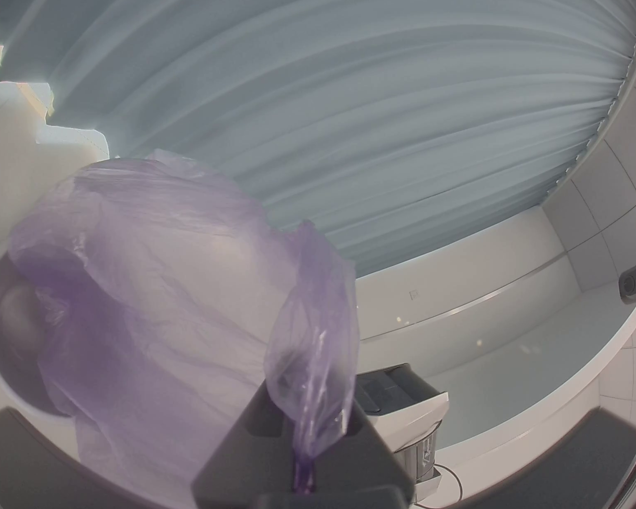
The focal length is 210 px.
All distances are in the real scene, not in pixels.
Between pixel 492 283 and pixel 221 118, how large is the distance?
2358 millimetres

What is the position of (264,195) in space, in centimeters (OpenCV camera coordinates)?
(-18.6, -20.6, 71.6)

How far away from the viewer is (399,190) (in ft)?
3.073

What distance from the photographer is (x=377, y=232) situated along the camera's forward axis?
1.223 metres

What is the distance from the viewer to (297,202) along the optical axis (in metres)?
0.862

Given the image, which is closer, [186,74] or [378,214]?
[186,74]

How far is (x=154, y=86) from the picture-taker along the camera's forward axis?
31.9 cm

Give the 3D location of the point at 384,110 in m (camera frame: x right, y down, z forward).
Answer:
(0.196, -0.402, 0.517)

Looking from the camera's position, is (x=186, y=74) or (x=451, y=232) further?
(x=451, y=232)

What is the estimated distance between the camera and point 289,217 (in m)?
0.926

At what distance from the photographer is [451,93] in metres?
0.498

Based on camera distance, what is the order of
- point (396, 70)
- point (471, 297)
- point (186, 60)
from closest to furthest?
point (186, 60) → point (396, 70) → point (471, 297)

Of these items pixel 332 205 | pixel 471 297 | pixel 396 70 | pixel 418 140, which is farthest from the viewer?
pixel 471 297

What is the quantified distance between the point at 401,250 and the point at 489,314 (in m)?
1.128

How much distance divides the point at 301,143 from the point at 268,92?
165 mm

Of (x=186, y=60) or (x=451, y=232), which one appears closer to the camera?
(x=186, y=60)

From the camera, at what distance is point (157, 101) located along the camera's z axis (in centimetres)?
34.0

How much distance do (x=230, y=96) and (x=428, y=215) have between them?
1.181 meters

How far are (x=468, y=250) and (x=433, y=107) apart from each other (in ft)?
5.617

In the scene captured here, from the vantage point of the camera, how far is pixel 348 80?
0.458 meters

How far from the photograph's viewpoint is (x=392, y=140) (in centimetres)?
63.5

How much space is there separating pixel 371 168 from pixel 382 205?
26.1cm

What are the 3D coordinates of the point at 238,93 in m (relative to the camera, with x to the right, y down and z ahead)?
(-0.176, -0.370, 0.389)
